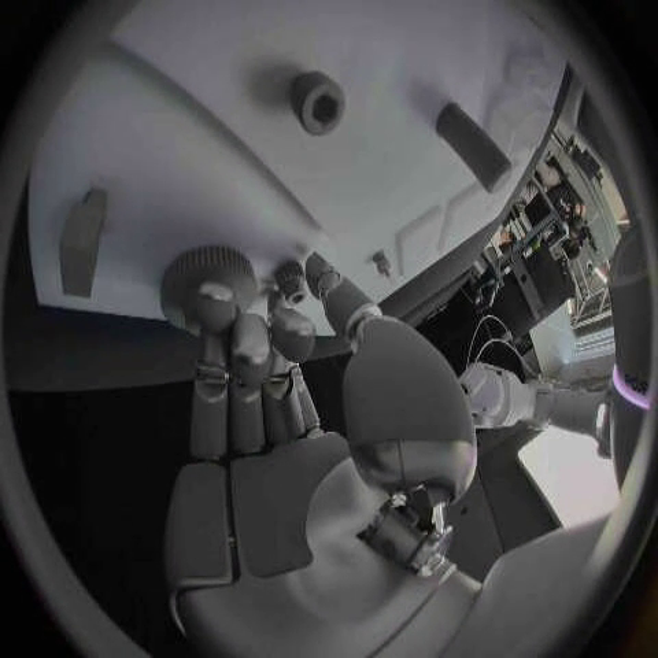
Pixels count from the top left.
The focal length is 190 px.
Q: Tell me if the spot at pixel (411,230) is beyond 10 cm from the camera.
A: Yes.
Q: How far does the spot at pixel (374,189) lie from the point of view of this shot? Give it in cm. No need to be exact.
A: It's roughly 9 cm from the lens.
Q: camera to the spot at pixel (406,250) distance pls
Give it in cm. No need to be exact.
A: It's roughly 18 cm from the lens.
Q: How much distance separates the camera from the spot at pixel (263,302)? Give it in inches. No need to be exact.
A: The camera is 6 in from the spot at pixel (263,302).
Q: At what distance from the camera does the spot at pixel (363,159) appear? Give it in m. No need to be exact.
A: 0.07 m or so.
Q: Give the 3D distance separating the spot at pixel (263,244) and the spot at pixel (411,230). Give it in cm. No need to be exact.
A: Approximately 13 cm.
